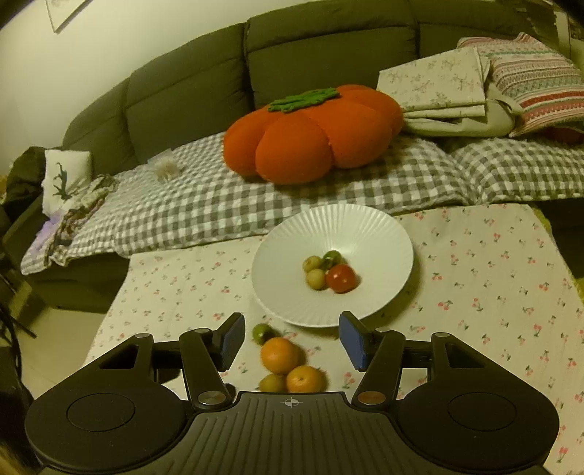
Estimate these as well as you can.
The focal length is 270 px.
In three-dimensional space, how far apart are the point at (414, 266) and the point at (225, 317)? Report lengths in centimetres. Roughly is fine. 27
In terms of distance to the camera, which is greater: the point at (210, 84) or the point at (451, 190)? point at (210, 84)
Would you say the point at (111, 262) or the point at (414, 266) is farther from the camera? point at (111, 262)
